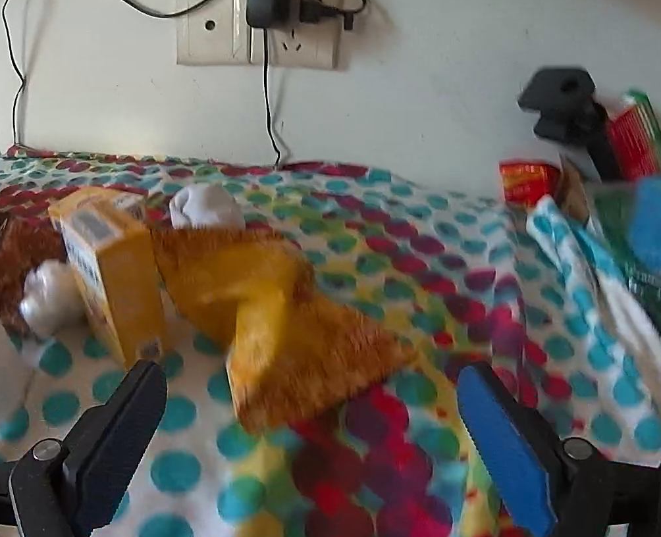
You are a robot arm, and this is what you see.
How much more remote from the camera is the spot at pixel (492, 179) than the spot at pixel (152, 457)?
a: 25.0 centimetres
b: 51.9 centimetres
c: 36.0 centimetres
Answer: a
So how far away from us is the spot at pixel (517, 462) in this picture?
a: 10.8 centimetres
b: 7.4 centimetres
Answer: b
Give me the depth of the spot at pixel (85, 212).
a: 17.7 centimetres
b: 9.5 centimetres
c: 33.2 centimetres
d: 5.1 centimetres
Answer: a
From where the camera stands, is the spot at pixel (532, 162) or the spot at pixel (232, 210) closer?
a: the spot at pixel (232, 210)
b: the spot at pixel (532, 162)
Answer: a
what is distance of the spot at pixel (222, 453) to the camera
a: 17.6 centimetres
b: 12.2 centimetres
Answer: a
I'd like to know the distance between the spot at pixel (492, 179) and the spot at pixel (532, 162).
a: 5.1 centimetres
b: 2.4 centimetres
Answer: a
